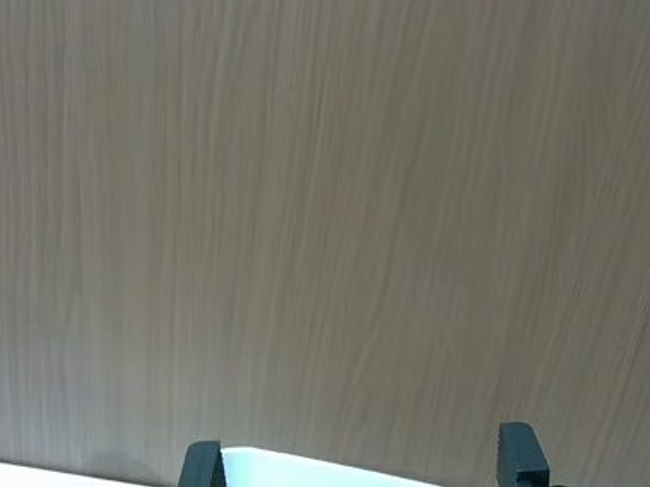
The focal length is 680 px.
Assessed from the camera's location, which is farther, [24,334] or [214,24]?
[24,334]

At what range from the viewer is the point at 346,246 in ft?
1.290

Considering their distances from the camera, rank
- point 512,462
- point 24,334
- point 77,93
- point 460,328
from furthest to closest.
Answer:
point 24,334
point 460,328
point 77,93
point 512,462

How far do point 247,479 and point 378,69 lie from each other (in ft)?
0.742

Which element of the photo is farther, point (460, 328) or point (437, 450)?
point (437, 450)

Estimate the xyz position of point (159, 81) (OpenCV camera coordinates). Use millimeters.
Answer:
(-89, -88, 365)

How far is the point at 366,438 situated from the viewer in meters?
0.448

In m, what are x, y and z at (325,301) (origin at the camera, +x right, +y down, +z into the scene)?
(0.001, 0.035, 0.410)

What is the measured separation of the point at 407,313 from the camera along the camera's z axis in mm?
407

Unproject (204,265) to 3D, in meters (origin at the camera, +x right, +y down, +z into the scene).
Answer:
(-0.072, 0.013, 0.408)

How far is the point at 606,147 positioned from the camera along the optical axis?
35.5 centimetres

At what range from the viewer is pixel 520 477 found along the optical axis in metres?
0.145

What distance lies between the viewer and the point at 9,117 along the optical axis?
0.381 metres

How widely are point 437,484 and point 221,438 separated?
0.150 metres

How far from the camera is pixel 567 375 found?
1.356 feet

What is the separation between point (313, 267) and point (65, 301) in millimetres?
160

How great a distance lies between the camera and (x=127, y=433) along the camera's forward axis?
18.32 inches

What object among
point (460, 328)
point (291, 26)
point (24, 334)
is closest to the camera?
point (291, 26)

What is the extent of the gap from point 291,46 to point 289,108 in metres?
0.032

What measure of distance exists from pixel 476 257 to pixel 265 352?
145mm

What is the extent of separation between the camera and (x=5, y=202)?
402mm

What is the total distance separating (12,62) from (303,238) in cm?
18.5

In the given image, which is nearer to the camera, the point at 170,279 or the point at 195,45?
the point at 195,45
